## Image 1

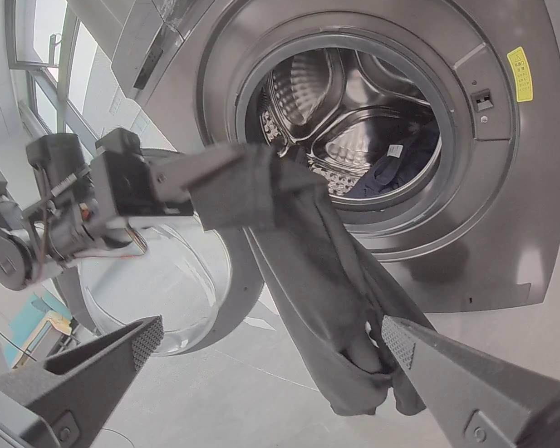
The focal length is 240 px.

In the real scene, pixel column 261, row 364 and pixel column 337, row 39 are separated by 78.2 centimeters, point to point.
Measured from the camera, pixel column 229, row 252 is 44.5 centimeters away.
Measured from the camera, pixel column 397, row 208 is 37.5 centimeters away.
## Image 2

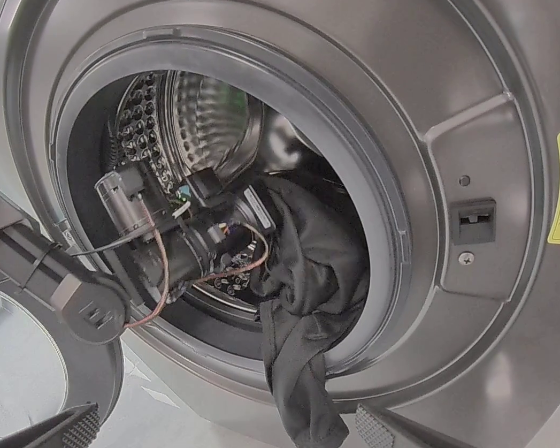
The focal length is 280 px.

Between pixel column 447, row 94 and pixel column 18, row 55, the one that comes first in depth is pixel column 447, row 94.
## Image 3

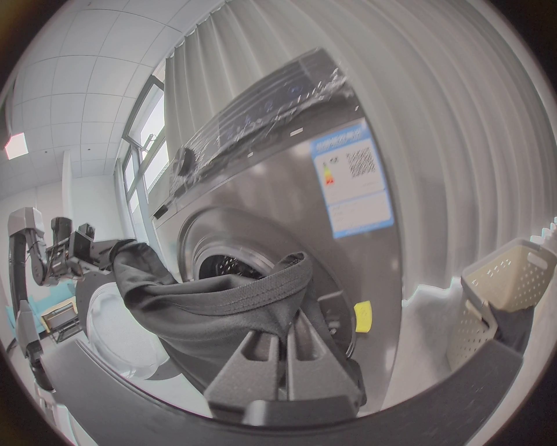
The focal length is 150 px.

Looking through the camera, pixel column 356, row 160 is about 13.3 centimeters away.
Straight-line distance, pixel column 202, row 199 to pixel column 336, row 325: 30.6 centimeters.
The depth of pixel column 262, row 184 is 18.9 centimeters.
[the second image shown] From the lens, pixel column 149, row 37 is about 12.1 centimeters away.
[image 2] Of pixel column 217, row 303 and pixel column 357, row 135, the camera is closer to pixel column 357, row 135.
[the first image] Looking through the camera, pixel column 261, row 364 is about 66.5 centimeters away.
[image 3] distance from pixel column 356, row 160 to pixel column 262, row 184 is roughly 11.4 centimeters
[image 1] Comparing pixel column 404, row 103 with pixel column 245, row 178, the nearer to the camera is pixel column 245, row 178.
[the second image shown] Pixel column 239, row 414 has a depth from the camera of 38.2 centimeters.
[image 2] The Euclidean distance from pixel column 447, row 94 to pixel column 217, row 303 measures 33.6 centimeters.
